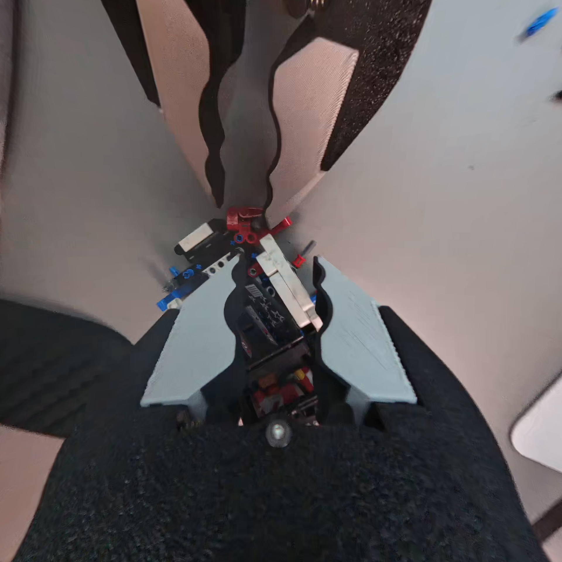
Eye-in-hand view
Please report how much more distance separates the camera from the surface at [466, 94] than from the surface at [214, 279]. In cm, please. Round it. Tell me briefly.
The surface at [466, 94] is 4 cm farther back.
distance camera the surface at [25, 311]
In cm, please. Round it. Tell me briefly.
It's about 20 cm away.
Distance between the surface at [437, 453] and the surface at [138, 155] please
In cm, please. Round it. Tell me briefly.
It's about 22 cm.
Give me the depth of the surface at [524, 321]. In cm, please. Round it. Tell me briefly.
I'd estimate 19 cm.
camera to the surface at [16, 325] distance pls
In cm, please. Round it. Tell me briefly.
20 cm.
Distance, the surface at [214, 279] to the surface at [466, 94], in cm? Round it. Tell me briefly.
Best guess: 20 cm.
